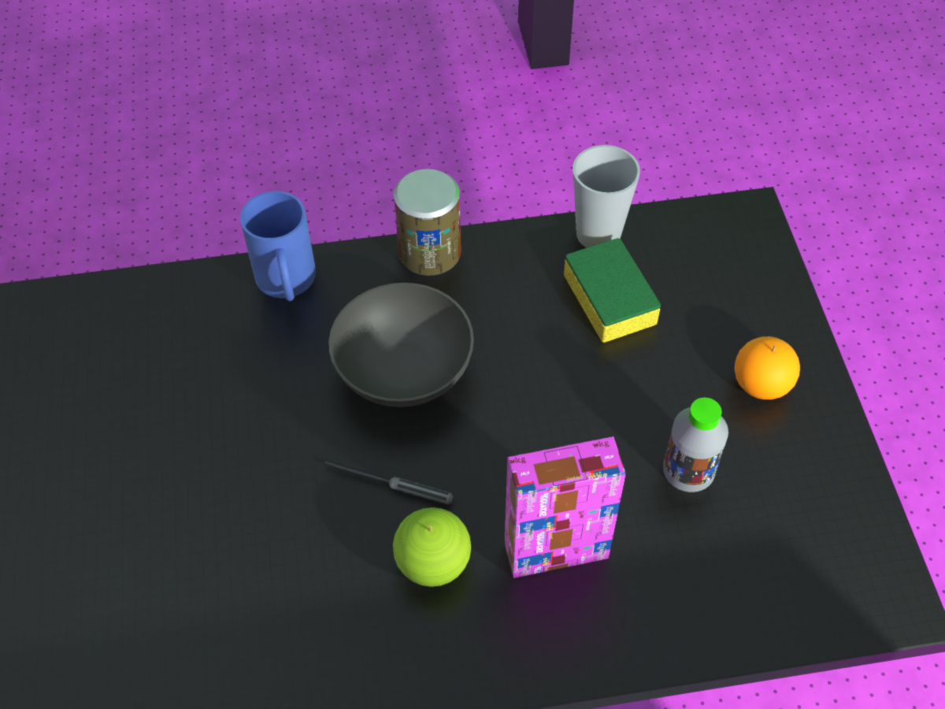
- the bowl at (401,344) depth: 1.35 m
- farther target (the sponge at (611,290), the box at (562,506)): the sponge
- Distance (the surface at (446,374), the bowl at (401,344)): 0.07 m
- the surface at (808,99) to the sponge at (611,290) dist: 1.37 m
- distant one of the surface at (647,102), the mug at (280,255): the surface at (647,102)
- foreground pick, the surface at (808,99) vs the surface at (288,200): the surface at (288,200)
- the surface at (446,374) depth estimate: 1.32 m
